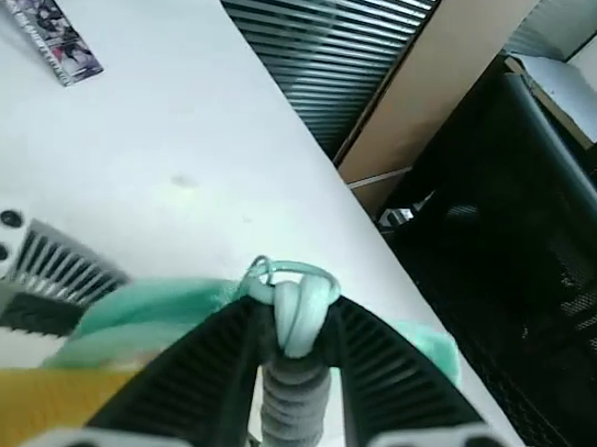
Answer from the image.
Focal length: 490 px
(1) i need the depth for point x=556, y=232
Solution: 0.484 m
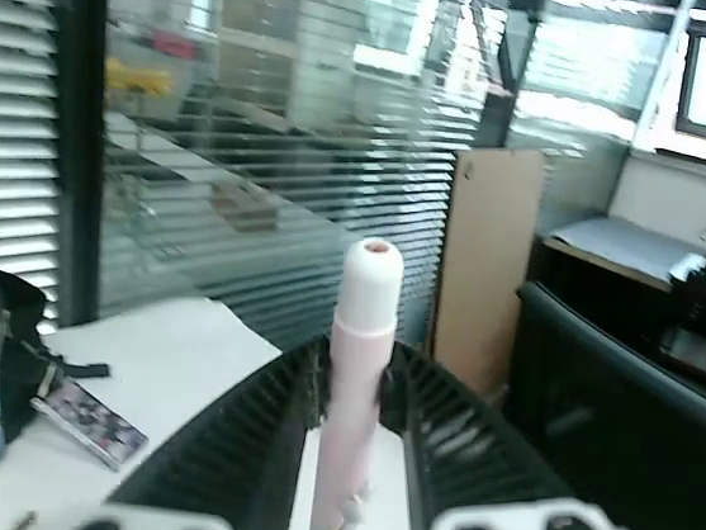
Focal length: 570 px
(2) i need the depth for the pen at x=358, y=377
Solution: 0.131 m
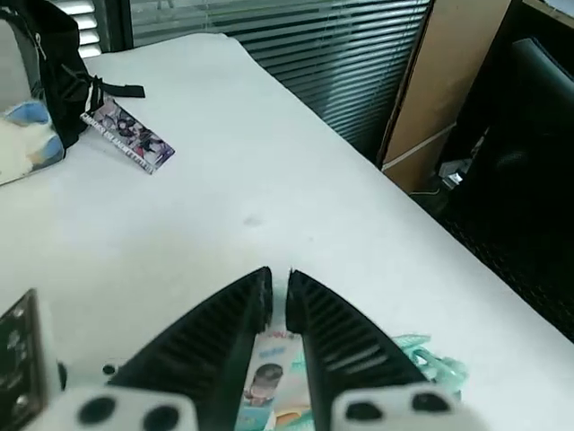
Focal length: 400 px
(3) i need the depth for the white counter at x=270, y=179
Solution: 0.497 m
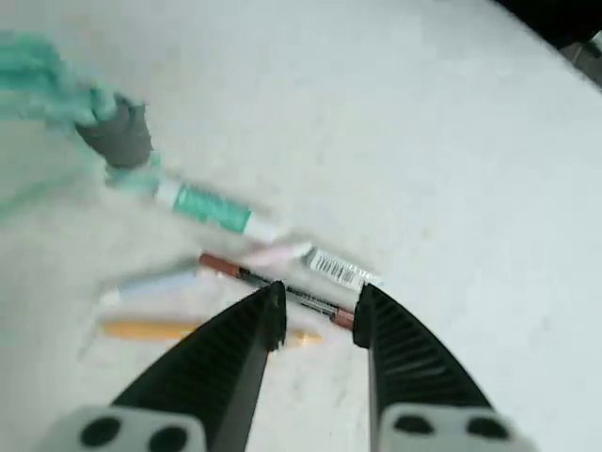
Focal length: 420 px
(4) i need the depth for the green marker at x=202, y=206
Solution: 0.285 m
